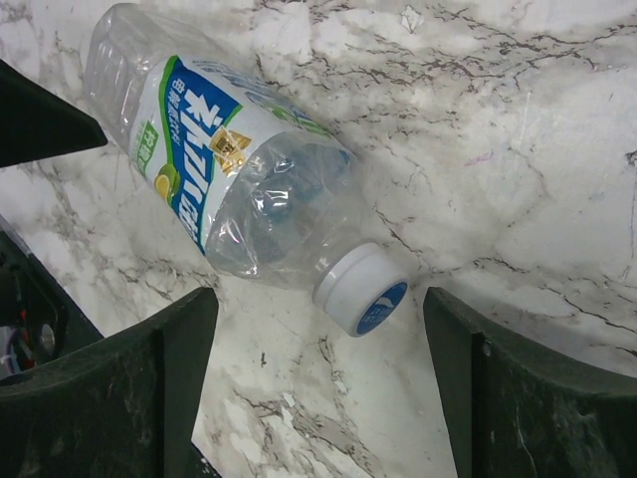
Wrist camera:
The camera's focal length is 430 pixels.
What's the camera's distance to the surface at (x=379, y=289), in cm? 14.8 cm
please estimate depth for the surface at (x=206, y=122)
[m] 0.161 m
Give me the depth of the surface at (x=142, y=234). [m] 0.318 m
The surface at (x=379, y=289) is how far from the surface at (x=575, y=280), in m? 0.066 m
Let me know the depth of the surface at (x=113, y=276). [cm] 34.9 cm
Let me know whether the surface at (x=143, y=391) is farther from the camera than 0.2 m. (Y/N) N
